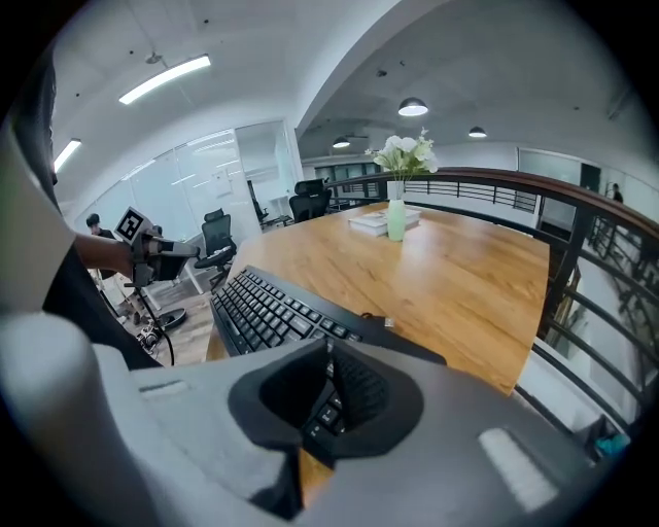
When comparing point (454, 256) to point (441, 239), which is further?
point (441, 239)

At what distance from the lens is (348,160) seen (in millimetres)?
5074

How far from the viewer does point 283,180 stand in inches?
136.85

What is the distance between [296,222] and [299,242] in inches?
52.35

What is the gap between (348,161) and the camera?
509.7 cm

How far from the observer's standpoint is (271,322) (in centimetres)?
21.4

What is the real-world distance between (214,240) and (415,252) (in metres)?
2.52

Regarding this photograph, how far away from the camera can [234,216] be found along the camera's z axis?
2.45 meters

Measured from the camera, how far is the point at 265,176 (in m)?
3.67

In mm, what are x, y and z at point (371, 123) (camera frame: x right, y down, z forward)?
(1329, -4535, 3928)

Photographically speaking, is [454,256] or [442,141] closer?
[454,256]

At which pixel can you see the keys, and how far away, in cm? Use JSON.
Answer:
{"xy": [267, 308], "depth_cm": 24.2}

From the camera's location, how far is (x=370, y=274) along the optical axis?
0.34 m

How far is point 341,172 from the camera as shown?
5.55 metres

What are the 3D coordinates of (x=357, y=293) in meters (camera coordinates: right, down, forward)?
(0.053, 0.060, 0.291)

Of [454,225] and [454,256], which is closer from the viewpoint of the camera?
[454,256]

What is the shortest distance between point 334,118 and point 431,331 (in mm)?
5568

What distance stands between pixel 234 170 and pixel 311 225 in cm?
256.7
